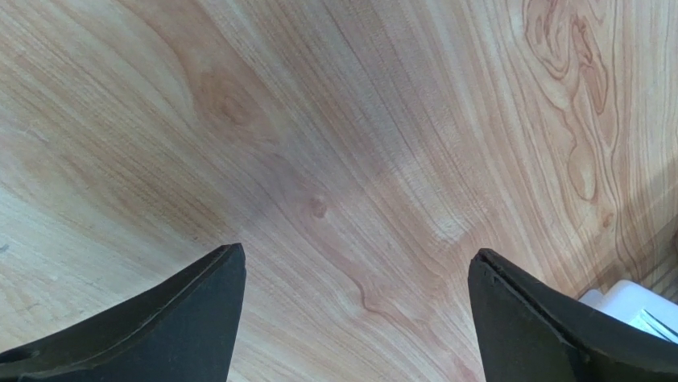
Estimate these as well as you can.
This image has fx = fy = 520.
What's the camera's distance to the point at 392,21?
The point at 392,21 sits about 14.6 centimetres away.
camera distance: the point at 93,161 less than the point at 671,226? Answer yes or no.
Yes
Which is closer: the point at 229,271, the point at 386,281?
the point at 229,271
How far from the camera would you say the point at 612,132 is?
It's roughly 23.0 centimetres from the lens.
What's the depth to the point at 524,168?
Estimated at 21.3 centimetres.
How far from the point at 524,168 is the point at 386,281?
It comes to 7.4 centimetres.
